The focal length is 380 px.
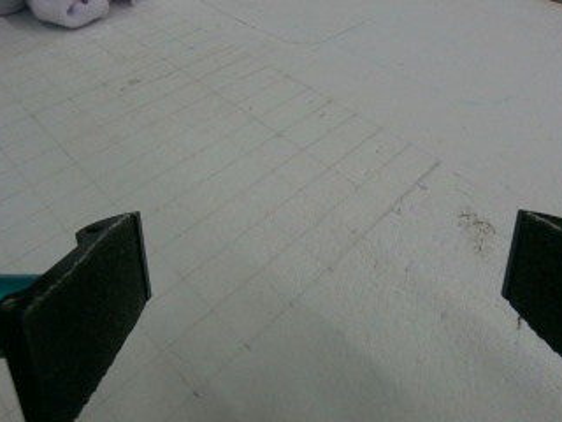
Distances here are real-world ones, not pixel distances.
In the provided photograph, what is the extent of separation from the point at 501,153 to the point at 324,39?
160 millimetres

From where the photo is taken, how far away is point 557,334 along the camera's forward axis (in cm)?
7.8

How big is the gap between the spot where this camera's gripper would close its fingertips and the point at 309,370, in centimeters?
5.7

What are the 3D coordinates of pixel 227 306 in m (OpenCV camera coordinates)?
(-0.022, 0.039, 0.156)

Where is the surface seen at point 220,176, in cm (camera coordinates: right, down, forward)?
(-3.2, -1.8, 20.3)

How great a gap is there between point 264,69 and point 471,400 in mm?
229

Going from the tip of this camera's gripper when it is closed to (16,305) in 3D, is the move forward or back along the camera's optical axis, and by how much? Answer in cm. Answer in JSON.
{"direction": "back", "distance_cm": 5.8}

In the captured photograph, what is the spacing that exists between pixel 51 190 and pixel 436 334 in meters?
0.19

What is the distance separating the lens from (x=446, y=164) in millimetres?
211

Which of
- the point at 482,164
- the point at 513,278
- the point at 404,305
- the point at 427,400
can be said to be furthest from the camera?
the point at 482,164

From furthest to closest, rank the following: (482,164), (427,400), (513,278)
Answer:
(482,164) > (427,400) > (513,278)

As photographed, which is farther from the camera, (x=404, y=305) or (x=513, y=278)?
(x=404, y=305)

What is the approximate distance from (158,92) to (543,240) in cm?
23.4

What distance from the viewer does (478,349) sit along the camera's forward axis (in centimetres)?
14.6

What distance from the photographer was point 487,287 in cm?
16.3

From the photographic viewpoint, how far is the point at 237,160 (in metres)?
0.21

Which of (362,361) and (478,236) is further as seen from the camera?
(478,236)

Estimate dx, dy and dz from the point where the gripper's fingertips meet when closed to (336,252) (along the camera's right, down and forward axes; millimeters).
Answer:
(15, 10, 61)

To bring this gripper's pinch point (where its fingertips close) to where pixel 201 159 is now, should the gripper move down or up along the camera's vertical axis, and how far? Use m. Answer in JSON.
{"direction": "up", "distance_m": 0.037}

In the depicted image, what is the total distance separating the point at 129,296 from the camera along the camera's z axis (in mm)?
84

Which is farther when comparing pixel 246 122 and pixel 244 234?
pixel 246 122

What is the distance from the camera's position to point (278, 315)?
0.15m

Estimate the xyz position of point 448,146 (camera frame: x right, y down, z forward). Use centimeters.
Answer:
(9.8, -3.7, 22.1)

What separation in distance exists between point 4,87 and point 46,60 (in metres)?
0.04

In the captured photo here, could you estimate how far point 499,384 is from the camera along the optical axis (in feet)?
0.45

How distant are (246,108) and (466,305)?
0.17 m

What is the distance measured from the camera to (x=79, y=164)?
0.21 m
